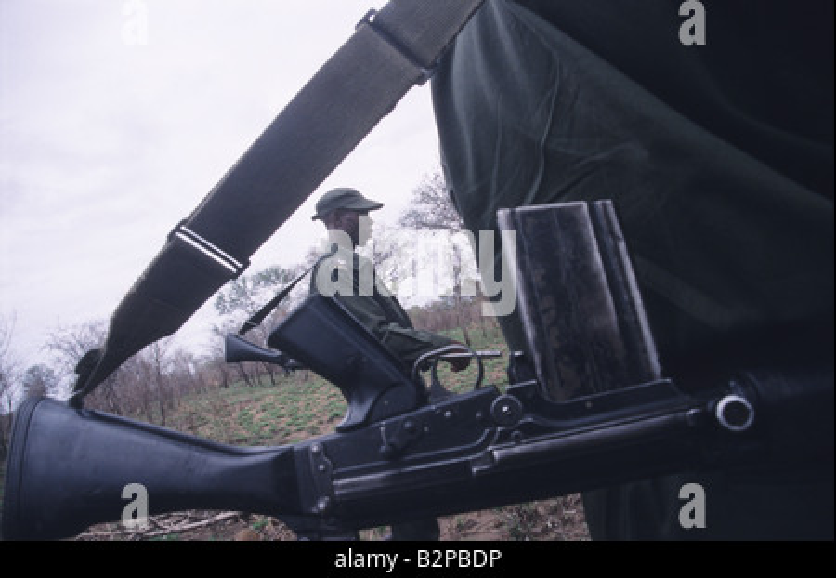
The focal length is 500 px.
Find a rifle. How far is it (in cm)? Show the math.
Position in the image: (415, 420)
Endpoints: (8, 493), (822, 381)
Size in pixels = √((822 − 8)² + (493 − 381)²) = 822 px
Actual size ≈ 66.0 cm
Distance = focal length × actual size / size in pixels = 500 × 66.0 / 822 = 40.1 cm
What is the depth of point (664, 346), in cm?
41.4
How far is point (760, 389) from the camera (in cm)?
35.8
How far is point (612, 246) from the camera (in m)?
0.414
